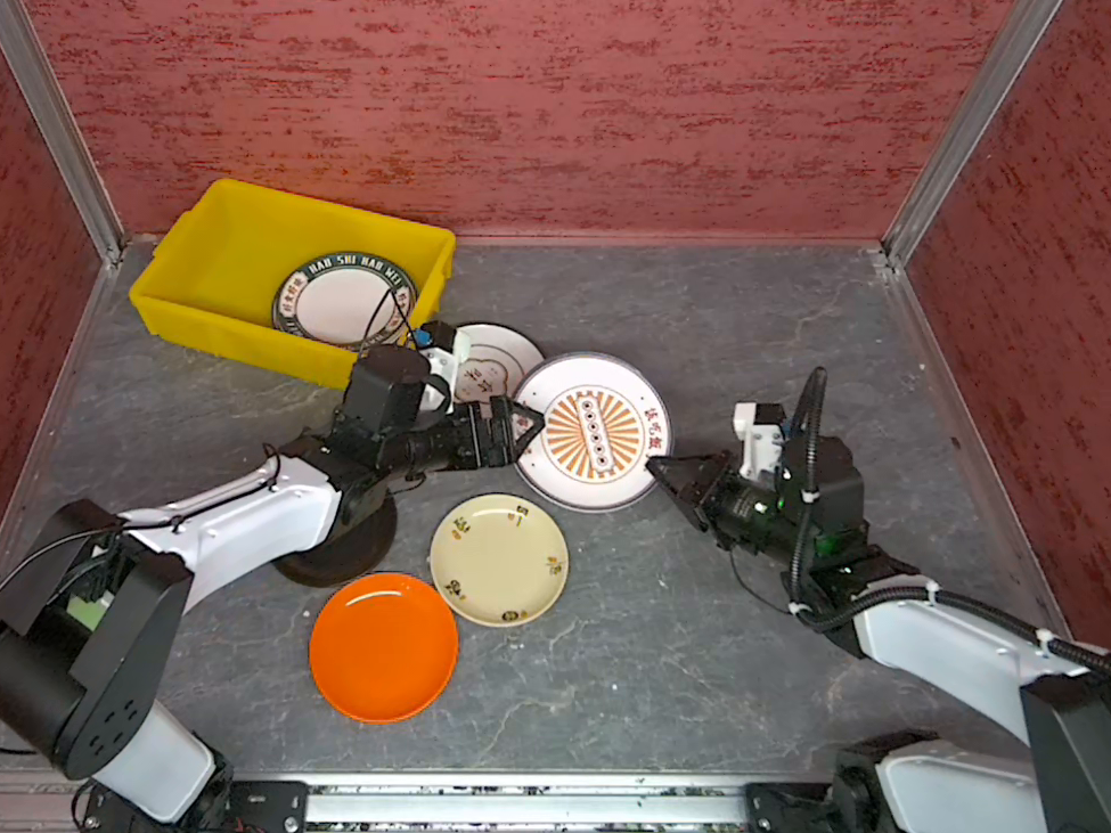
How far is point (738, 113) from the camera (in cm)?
111.3
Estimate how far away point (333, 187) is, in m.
1.207
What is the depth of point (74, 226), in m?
1.204
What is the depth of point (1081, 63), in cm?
93.0
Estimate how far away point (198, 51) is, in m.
1.034
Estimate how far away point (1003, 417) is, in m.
1.052
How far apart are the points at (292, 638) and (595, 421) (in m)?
0.396
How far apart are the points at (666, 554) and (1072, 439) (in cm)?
47.5
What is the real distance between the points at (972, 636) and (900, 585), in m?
0.087
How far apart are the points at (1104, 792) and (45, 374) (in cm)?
115.0
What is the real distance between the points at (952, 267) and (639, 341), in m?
0.460
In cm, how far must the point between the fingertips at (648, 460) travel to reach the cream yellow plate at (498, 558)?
20.0
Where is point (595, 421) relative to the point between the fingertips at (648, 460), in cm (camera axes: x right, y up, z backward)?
-5.3, 4.0, -2.5
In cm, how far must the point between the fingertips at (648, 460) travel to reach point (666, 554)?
12.9
